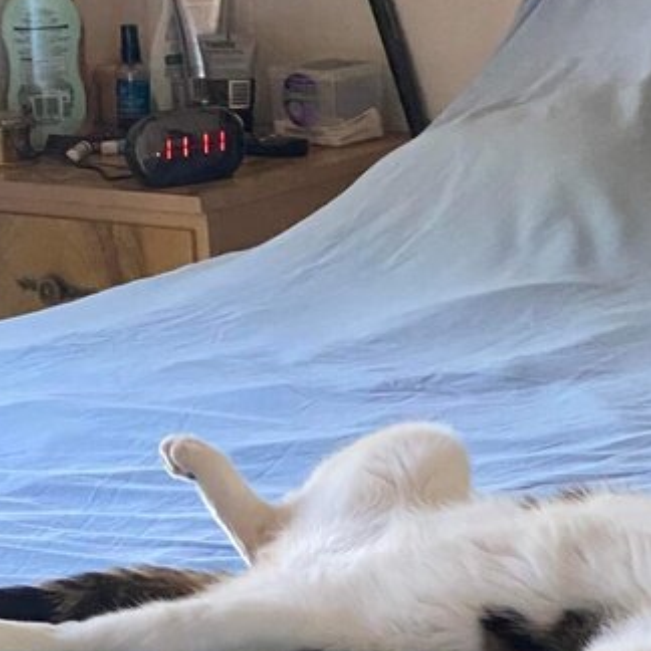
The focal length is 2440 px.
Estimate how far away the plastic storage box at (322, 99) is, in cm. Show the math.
Edges: (273, 104), (385, 104)
Actual span ~ 15.9 cm
Apparent span = 385 - 273 = 112 px
Depth = focal length * actual span / apparent span = 2440 * 15.9 / 112 = 346.4 cm
